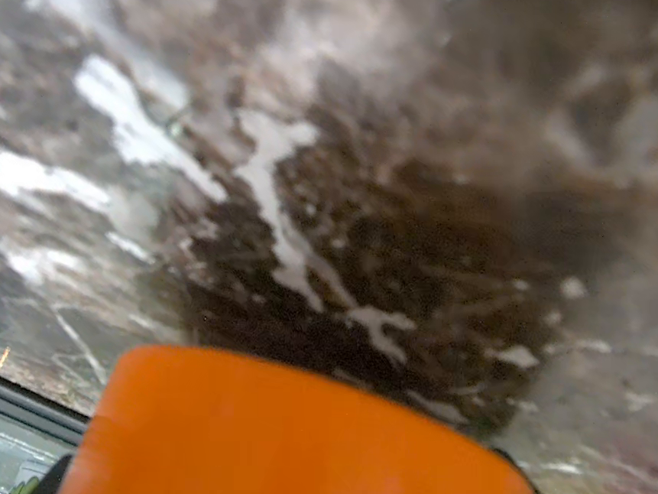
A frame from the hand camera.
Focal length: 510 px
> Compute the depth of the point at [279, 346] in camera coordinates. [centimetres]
9.0cm from the camera.
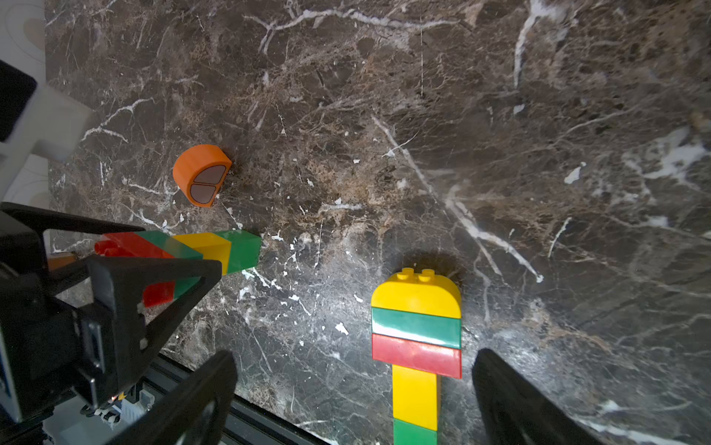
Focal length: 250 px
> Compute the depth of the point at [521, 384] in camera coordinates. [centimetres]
7.4cm from the camera.
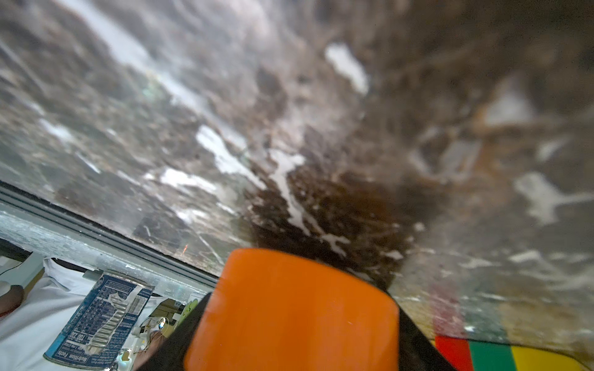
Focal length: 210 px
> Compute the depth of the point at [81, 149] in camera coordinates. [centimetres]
6.4cm from the camera.
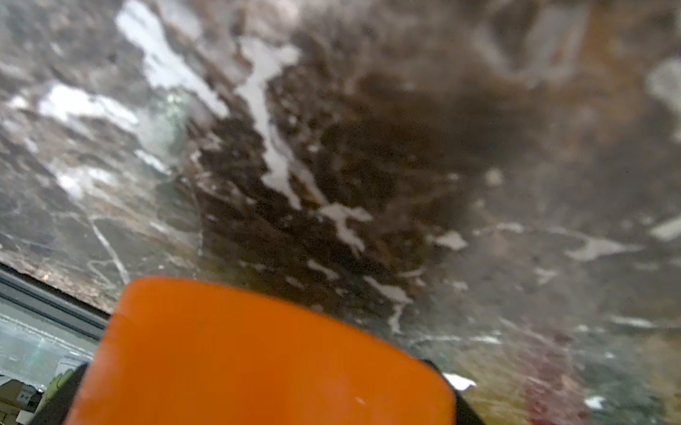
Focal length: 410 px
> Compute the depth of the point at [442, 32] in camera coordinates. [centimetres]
4.5cm from the camera.
